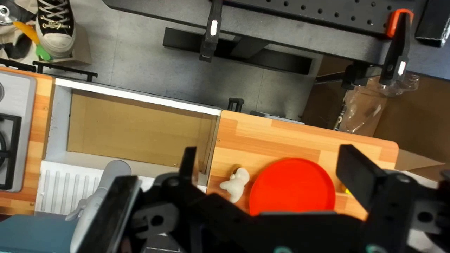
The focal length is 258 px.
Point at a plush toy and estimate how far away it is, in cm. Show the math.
Pixel: (236, 184)
Edges: (228, 193), (249, 174)
Apparent span = √((249 − 228)² + (193 − 174)²) = 28 px
Actual span ≈ 5.6 cm
Depth = focal length × actual span / apparent span = 258 × 5.6 / 28 = 51.6 cm
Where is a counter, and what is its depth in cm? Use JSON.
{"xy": [267, 137], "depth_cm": 54.0}
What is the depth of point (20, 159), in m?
0.50
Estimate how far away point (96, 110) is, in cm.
59.9
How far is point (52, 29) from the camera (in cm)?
76.4
